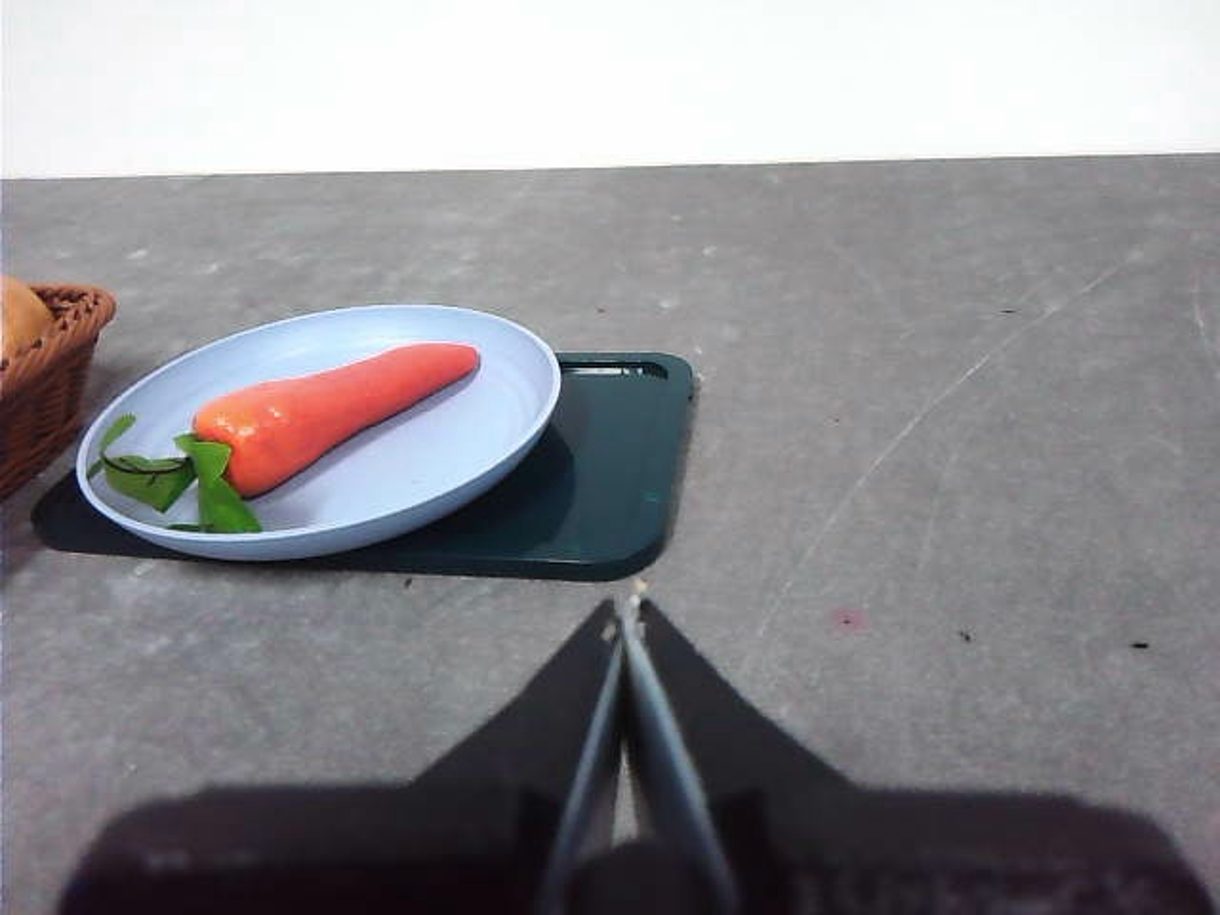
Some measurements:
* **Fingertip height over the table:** 13 centimetres
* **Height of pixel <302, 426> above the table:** 4 centimetres
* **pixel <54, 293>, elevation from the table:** 6 centimetres
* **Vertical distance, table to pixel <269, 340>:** 3 centimetres
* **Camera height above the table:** 22 centimetres
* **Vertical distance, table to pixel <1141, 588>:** 0 centimetres
